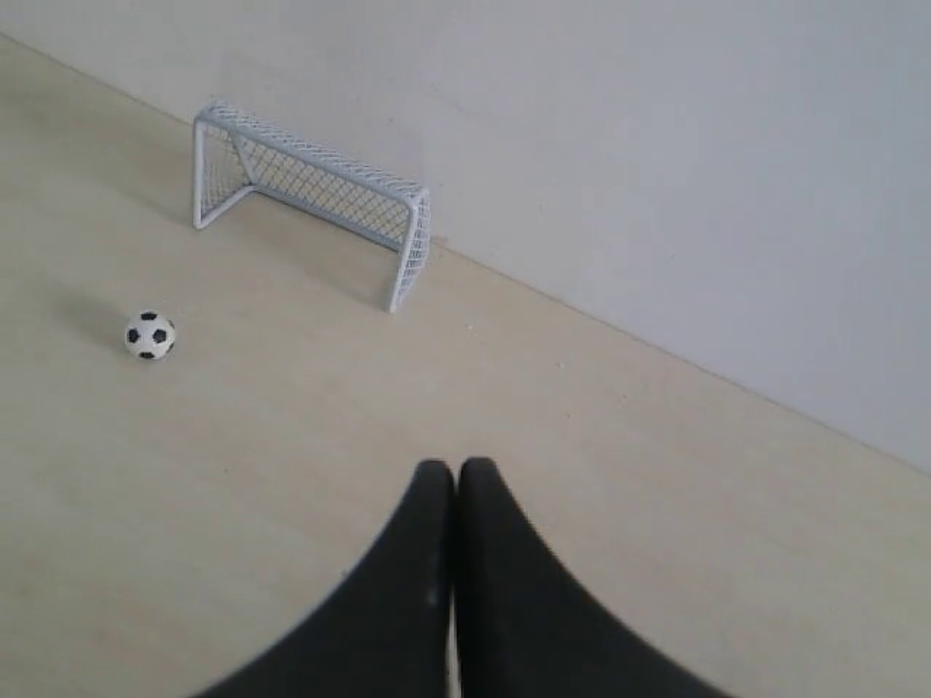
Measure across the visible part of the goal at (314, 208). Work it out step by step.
True size ≈ 22.2 cm
Edge pixels: (194, 157), (427, 257)
Apparent size = √((427 - 194)² + (257 - 157)²) = 254 px
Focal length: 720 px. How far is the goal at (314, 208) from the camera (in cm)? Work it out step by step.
Distance = focal length · true size / apparent size = 720 · 22.2 / 254 = 62.9 cm
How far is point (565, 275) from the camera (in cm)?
71.1
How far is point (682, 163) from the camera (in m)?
0.59
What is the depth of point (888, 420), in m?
0.66
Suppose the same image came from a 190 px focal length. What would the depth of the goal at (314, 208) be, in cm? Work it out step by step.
Distance = focal length · true size / apparent size = 190 · 22.2 / 254 = 16.6 cm
